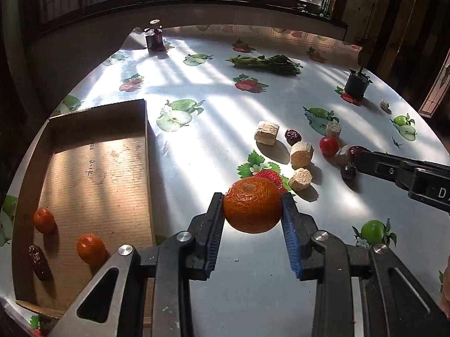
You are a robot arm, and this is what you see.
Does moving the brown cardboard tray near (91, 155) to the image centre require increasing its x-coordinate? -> Yes.
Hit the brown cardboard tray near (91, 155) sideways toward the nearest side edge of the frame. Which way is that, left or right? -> Left.
